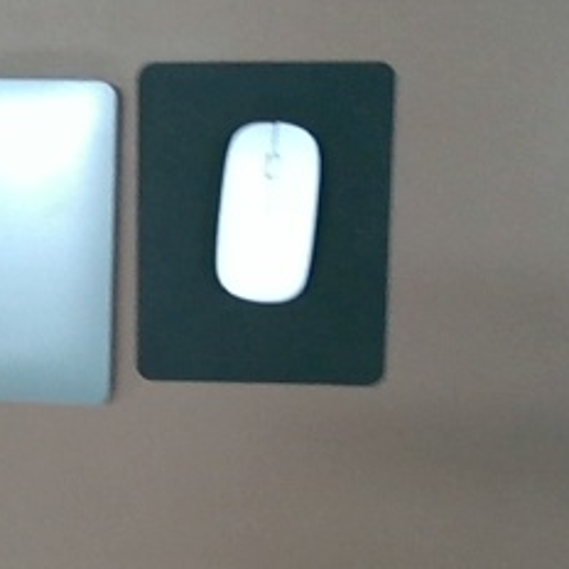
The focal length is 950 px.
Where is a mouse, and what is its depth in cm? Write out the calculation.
Position in the image: (268, 214)
Edges: (260, 303), (276, 122)
Span in the image = sqrt((276 - 260)^2 + (303 - 122)^2) = 182 px
Actual span ≈ 11.6 cm
Distance = focal length * actual span / span in the image = 950 * 11.6 / 182 = 60.5 cm
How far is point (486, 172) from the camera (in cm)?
60.3
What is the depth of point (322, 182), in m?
0.612
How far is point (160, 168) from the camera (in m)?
0.620
